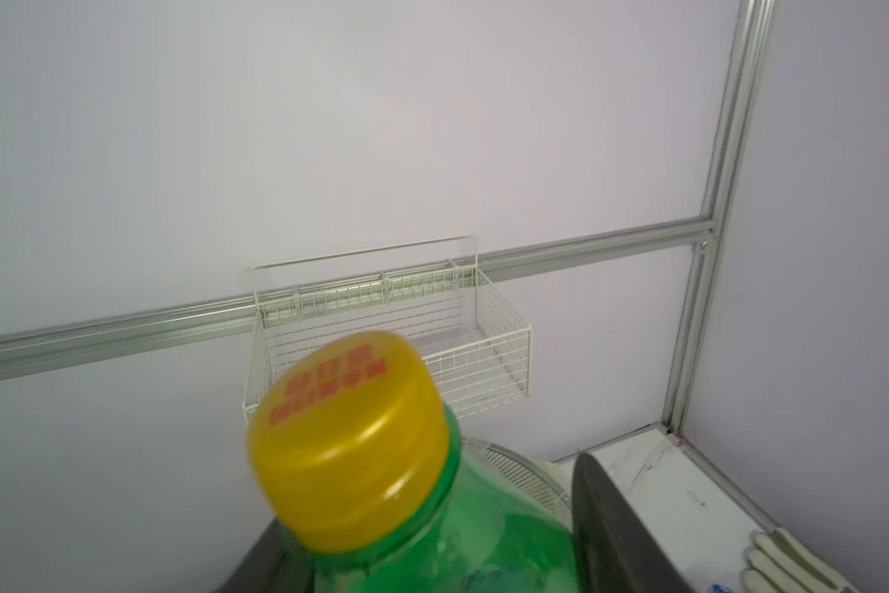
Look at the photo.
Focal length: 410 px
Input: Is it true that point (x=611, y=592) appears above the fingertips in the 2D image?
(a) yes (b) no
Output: (b) no
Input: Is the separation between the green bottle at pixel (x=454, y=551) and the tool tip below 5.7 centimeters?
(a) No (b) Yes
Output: (b) Yes
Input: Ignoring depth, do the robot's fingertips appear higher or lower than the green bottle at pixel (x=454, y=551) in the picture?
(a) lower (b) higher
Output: (b) higher
